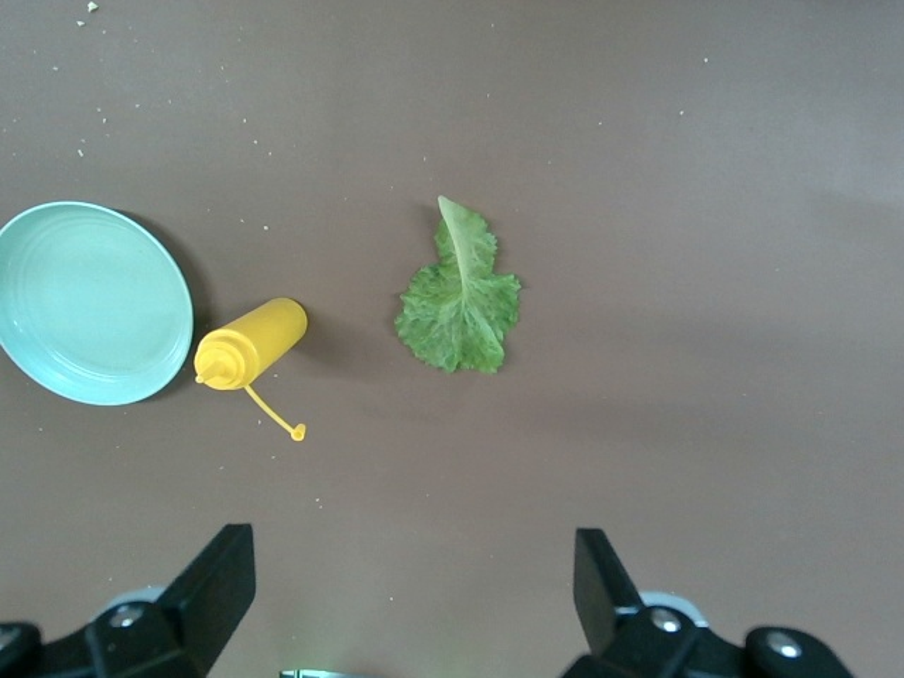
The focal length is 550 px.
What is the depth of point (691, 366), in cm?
55.0
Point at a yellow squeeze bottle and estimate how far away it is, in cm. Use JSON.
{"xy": [236, 352], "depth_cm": 39.8}
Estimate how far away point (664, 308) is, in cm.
53.3
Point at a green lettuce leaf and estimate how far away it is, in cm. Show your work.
Location: (459, 307)
Endpoints: (437, 366), (489, 231)
Apparent span = sqrt((489 - 437)^2 + (366 - 231)^2) = 145 px
Actual span: about 14.0 cm
Depth = focal length * actual span / apparent span = 550 * 14.0 / 145 = 53.1 cm
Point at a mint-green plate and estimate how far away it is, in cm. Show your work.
Location: (95, 302)
Endpoints: (96, 206), (96, 404)
Apparent span = 404 - 206 = 198 px
Actual span: about 19.7 cm
Depth = focal length * actual span / apparent span = 550 * 19.7 / 198 = 54.7 cm
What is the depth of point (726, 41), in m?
0.47
